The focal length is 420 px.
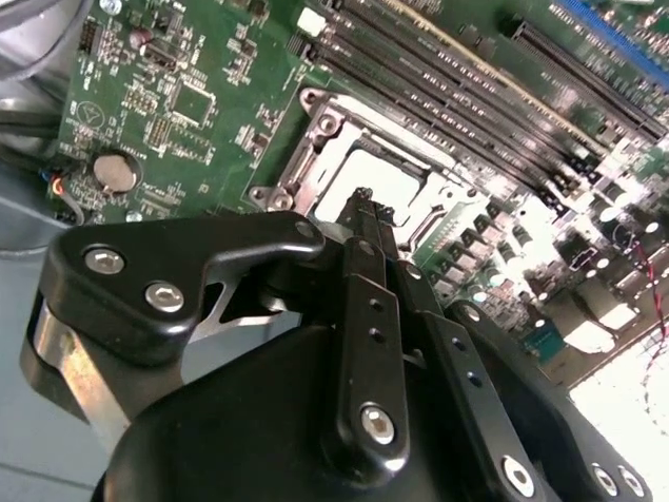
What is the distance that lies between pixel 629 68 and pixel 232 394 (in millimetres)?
212

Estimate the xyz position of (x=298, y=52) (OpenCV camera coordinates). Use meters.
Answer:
(-0.014, -0.076, 0.159)

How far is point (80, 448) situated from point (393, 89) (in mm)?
187

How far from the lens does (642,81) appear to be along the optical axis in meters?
0.184

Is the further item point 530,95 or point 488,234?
point 488,234

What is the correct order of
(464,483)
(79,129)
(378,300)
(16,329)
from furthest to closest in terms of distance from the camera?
(79,129), (16,329), (378,300), (464,483)

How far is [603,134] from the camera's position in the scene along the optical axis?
19.6cm

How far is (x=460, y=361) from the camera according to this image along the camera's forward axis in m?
0.086

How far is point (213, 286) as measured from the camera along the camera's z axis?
96 millimetres

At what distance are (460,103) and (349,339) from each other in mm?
146

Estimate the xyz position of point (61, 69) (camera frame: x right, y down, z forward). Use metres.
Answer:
(-0.129, -0.086, 0.194)

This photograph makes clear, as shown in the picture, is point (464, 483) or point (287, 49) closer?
point (464, 483)

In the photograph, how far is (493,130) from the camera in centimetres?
19.3

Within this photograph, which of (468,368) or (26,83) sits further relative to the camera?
(26,83)

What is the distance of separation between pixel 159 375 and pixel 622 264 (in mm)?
249

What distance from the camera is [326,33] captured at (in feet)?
0.533

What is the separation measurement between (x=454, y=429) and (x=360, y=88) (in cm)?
15.1

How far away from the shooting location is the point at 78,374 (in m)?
0.070

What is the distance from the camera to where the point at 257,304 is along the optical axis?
0.108m

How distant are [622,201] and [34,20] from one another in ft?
0.951

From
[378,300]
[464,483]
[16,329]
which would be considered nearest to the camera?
[464,483]

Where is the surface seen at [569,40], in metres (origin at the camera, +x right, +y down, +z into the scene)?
(0.099, -0.089, 0.174)

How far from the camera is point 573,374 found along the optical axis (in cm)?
24.8
